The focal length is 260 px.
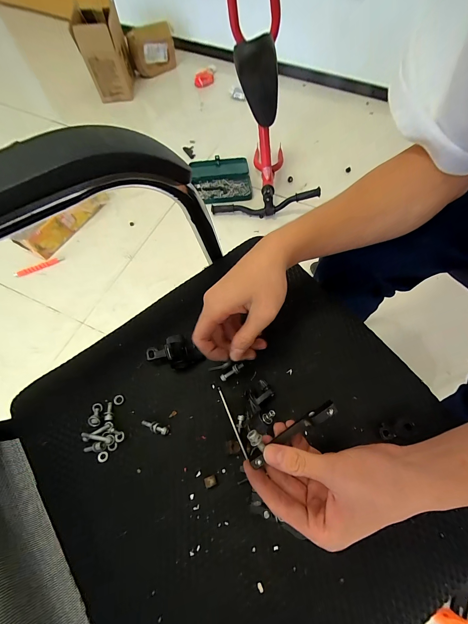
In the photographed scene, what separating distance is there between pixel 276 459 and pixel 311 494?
0.178ft

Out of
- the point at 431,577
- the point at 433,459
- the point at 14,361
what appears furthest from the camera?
the point at 14,361

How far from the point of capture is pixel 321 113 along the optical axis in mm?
1338

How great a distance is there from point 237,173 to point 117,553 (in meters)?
1.211

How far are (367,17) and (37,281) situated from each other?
174.1 centimetres

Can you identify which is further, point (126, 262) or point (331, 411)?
point (126, 262)

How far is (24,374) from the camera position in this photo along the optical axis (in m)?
0.855

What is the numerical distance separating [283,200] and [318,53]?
71.0 cm

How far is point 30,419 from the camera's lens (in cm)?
33.7

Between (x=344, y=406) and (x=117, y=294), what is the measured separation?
2.772 ft

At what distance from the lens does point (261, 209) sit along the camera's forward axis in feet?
3.489

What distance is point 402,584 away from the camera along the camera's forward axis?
0.214m

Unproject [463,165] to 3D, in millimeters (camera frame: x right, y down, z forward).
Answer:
(232, -143, 271)

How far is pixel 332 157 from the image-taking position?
1210 millimetres

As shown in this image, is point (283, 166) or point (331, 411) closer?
point (331, 411)

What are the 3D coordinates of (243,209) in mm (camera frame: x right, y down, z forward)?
(45, -376, 1069)

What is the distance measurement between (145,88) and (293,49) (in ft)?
2.387

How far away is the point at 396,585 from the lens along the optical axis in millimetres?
214

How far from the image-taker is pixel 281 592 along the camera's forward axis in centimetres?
22.3

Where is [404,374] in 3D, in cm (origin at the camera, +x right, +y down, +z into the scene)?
(21.6, 8.1, 30.9)

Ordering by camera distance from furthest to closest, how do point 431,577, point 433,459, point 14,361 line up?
point 14,361 → point 431,577 → point 433,459

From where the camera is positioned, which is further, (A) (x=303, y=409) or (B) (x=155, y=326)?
(B) (x=155, y=326)

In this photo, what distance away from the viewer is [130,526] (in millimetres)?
266
